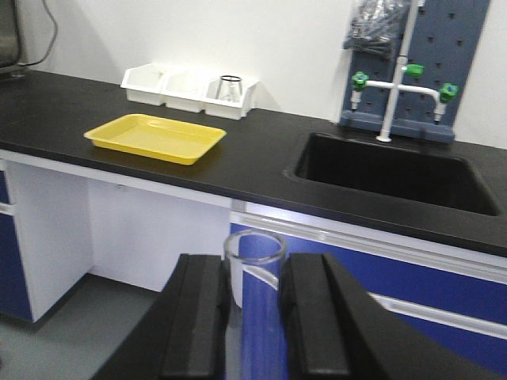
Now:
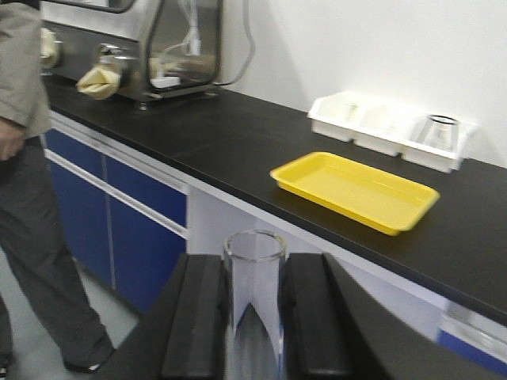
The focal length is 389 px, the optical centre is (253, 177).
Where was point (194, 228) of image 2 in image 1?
[19, 202]
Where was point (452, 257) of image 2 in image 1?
[233, 172]
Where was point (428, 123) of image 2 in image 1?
[220, 82]
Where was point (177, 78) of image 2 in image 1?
out of view
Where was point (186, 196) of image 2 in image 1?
[4, 172]
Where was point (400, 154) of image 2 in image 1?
[203, 110]
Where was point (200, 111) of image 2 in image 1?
[6, 92]
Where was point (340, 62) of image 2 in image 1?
[142, 35]
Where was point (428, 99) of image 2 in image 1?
[219, 63]
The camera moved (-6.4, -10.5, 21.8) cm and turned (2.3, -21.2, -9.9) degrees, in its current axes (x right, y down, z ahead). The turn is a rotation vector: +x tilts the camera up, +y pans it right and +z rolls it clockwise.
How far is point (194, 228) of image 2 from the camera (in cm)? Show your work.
Match in image 1: (19, 202)
Lens distortion: small
With the camera's turn undone = (19, 202) rotated by (-2.3, 21.2, 9.9) degrees = (183, 190)
Parallax in y = 190 - 228 = -38 px
Pixels from centre = 190 - 177 = 13 px
Depth = (focal length × move down - pixels from centre × move ahead) / parallax = (389 × (-10.5) - 13 × 21.8) / (-38) = (-4084.5 - 283.4) / (-38) = -4367.9 / (-38) = 114.9 cm
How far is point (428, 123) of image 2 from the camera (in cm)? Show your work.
Match in image 1: (220, 82)
Lens distortion: small
With the camera's turn undone = (220, 82) rotated by (-2.3, 21.2, 9.9) degrees = (383, 103)
Parallax in x = 383 - 428 = -45 px
Pixels from centre = 383 - 253 = 130 px
Depth = (focal length × move right - pixels from centre × move ahead) / parallax = (389 × (-6.4) - 130 × 21.8) / (-45) = (-2489.6 - 2834) / (-45) = -5323.6 / (-45) = 118.3 cm
